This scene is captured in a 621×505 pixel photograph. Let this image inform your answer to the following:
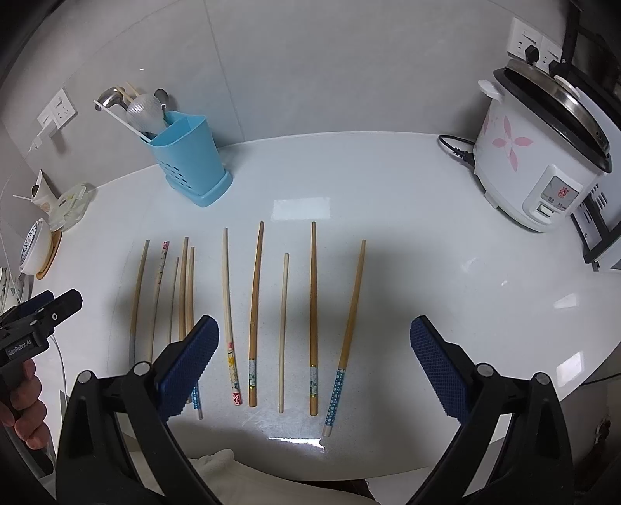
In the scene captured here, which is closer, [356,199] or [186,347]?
[186,347]

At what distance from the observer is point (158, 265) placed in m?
0.32

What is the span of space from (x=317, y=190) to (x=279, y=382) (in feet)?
0.90

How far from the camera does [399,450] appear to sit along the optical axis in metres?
0.18

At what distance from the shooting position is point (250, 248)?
319 millimetres

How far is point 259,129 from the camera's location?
0.42 meters

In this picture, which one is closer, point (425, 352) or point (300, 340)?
point (425, 352)

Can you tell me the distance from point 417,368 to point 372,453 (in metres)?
0.11

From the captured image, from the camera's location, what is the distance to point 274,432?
0.20 m

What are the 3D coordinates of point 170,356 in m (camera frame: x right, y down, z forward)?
(-0.054, 0.038, 0.070)

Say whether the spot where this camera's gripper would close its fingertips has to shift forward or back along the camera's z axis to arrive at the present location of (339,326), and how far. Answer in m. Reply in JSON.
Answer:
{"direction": "forward", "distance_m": 0.130}

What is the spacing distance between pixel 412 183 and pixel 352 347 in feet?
0.89

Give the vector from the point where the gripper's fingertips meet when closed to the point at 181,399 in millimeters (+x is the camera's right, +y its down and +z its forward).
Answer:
(-50, 17, -64)

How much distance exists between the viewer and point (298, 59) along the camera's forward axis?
0.972 feet

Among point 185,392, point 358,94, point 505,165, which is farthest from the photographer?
point 358,94

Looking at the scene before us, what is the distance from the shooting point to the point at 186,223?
35.2cm

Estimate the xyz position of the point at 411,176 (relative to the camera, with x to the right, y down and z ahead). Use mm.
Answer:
(159, -130, 366)

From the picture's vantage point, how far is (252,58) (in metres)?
0.29

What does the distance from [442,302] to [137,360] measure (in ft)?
1.38

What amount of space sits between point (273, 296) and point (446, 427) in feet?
0.86

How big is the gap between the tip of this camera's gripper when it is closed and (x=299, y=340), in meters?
0.14

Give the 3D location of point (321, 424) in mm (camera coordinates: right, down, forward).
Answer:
(5, 180, 206)

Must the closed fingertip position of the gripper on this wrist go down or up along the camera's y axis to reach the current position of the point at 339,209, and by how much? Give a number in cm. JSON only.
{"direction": "up", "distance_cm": 9.9}

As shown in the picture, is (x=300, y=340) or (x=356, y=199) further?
(x=356, y=199)

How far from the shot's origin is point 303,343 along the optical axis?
0.828 feet

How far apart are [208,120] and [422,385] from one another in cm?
55.0

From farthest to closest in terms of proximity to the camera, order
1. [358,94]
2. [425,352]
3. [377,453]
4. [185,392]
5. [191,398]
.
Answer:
[358,94] > [191,398] > [377,453] > [425,352] > [185,392]
